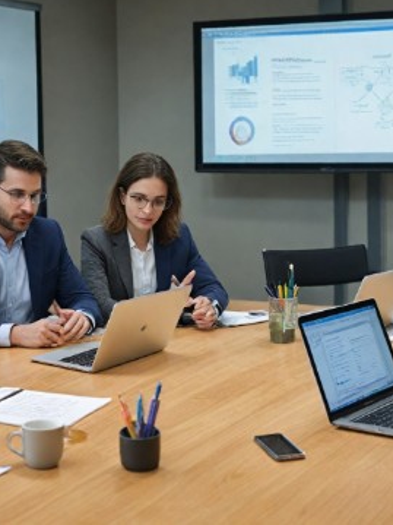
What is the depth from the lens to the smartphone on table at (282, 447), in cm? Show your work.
Opposite edges: (254, 437), (305, 457)
Real span across the view ≈ 11.1 cm
Apparent span = √((305 − 254)² + (457 − 437)²) = 55 px
Focal length ≈ 930 px
Distance from the camera = focal length × real span / apparent span = 930 × 11.1 / 55 = 187.7 cm
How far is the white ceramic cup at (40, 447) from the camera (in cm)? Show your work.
Opposite edges: (6, 443), (64, 443)
Real span across the view ≈ 10.8 cm
Apparent span = 64 − 6 = 58 px
Distance from the camera = focal length × real span / apparent span = 930 × 10.8 / 58 = 173.2 cm
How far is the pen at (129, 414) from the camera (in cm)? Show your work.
Opposite edges: (120, 395), (131, 438)
Real span across the view ≈ 8.4 cm
Apparent span = √((131 − 120)² + (438 − 395)²) = 44 px
Distance from the camera = focal length × real span / apparent span = 930 × 8.4 / 44 = 177.5 cm
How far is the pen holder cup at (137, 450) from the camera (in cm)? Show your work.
Opposite edges: (126, 429), (126, 470)
Real span across the view ≈ 7.6 cm
Apparent span = 470 − 429 = 41 px
Distance from the camera = focal length × real span / apparent span = 930 × 7.6 / 41 = 172.4 cm
